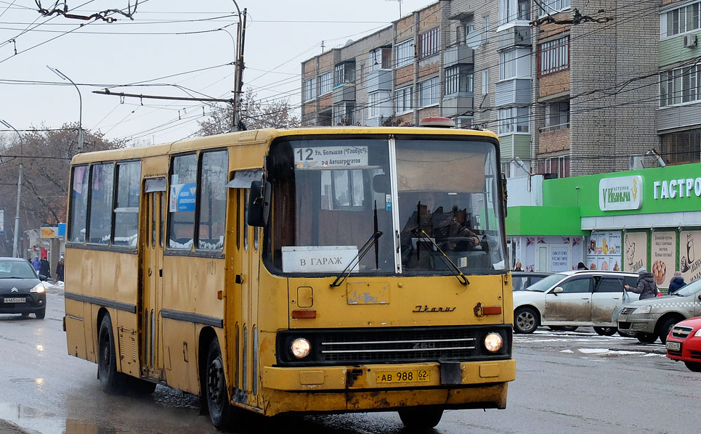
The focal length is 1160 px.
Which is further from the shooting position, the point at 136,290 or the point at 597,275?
the point at 597,275

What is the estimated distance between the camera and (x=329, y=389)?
8784 mm

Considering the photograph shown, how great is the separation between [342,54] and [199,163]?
6505 centimetres

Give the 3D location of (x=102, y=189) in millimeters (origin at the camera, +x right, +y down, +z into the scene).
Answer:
(-3032, -333, 14137)

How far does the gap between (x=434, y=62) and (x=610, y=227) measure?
21.3m

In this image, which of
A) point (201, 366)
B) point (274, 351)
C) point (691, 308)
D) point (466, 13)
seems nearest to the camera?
point (274, 351)

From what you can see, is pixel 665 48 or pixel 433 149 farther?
pixel 665 48

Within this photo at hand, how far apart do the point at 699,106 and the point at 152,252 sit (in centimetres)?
3702

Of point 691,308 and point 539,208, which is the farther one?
point 539,208

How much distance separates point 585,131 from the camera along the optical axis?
48734 mm

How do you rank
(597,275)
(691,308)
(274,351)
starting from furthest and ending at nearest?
(597,275)
(691,308)
(274,351)

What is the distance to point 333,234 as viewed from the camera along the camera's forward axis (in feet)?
29.7

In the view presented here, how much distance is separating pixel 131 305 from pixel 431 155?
457cm

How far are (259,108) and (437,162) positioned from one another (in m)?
62.2

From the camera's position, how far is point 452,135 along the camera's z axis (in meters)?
9.56

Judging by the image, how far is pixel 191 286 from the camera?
10745 millimetres

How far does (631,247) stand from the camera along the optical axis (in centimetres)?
4144

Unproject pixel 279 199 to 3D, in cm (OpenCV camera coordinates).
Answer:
(-56, -13, 909)

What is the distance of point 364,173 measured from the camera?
9.26m

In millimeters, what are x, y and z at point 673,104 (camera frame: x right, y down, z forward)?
(13177, -4574, 47496)

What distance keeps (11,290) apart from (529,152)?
28783mm

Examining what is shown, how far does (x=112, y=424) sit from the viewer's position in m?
11.1

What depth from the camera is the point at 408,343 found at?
9043mm
